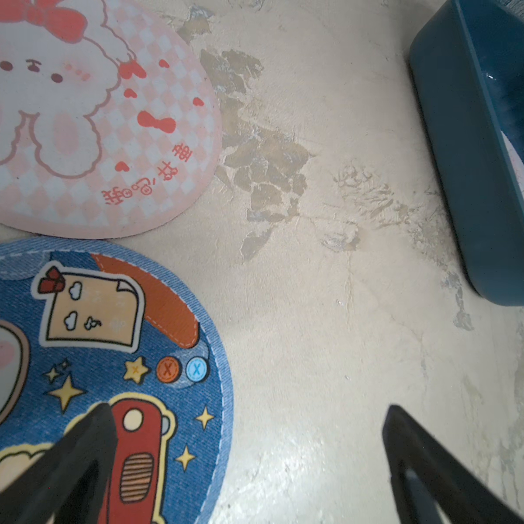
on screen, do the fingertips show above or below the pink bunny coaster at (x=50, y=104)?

Below.

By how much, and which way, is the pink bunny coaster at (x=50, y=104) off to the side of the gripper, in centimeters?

Left: 12.0 centimeters.

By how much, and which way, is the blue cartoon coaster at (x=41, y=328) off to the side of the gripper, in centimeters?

Left: 10.6 centimeters.

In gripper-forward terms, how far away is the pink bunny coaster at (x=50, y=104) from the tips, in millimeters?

126 millimeters.

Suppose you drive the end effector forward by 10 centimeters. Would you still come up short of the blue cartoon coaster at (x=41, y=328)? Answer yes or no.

No.

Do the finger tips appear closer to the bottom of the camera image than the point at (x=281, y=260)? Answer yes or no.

Yes.

